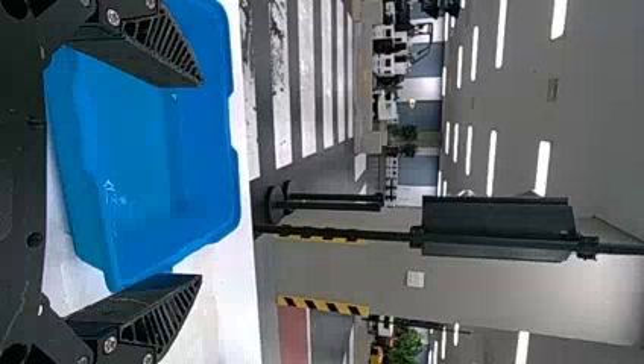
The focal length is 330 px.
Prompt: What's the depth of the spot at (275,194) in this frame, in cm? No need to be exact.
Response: 275 cm

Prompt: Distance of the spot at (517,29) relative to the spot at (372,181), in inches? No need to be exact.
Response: 207 in

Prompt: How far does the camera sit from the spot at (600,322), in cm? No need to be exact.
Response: 225 cm

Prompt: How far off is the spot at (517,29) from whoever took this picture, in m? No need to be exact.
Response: 4.99 m

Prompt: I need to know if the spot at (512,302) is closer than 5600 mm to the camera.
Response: yes

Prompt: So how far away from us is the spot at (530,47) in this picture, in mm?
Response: 4438 mm

